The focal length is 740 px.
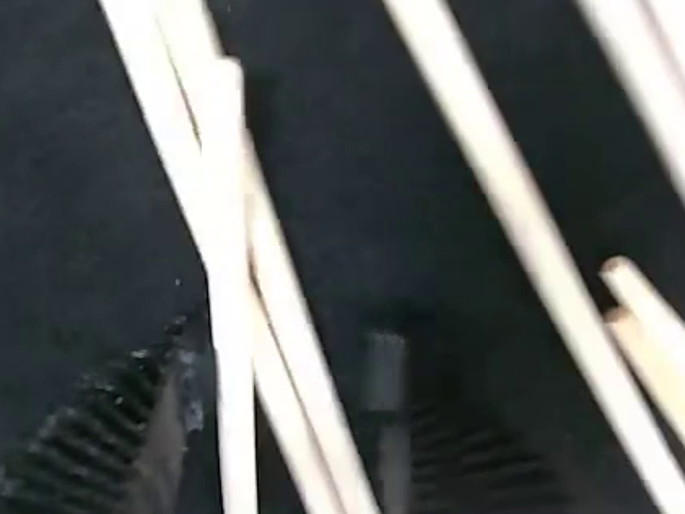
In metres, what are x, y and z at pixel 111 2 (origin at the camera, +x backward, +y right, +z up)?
(-0.094, -0.030, 0.033)

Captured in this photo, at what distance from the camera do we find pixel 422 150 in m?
0.110

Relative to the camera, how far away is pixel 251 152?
106 millimetres

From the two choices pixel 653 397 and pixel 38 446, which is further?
pixel 653 397

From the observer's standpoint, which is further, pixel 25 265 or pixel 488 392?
pixel 488 392

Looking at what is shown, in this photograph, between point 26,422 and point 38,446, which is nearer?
point 38,446

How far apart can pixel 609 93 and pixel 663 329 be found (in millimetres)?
41

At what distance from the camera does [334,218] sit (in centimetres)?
11.3

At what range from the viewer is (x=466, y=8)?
4.02 inches

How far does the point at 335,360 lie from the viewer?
0.123m

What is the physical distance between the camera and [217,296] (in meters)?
0.114

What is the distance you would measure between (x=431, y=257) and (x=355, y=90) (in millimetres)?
30

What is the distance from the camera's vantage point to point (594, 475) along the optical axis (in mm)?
143

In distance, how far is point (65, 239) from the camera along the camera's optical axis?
10.7cm

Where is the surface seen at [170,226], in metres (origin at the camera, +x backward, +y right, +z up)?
(-0.109, -0.026, 0.004)

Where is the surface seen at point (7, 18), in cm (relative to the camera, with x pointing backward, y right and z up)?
(-9.3, -4.4, 3.1)

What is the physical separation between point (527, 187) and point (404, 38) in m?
0.030

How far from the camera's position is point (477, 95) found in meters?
0.107

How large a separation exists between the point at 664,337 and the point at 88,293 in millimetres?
93

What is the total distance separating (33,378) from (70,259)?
2.3 cm
